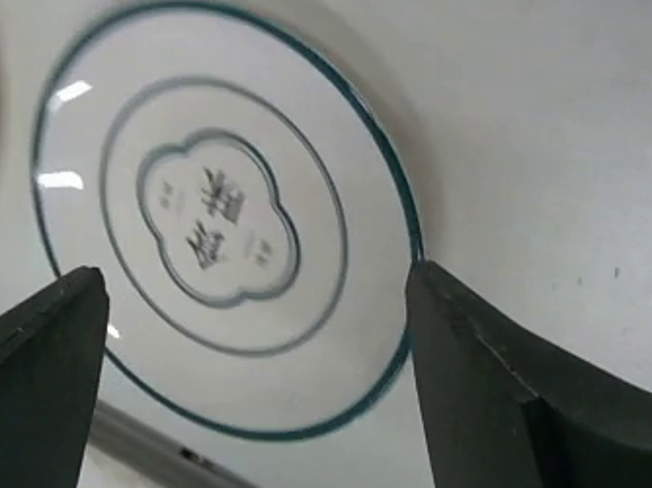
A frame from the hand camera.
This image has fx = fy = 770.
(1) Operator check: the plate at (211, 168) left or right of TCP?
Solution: left
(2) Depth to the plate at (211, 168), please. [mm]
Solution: ~294 millimetres
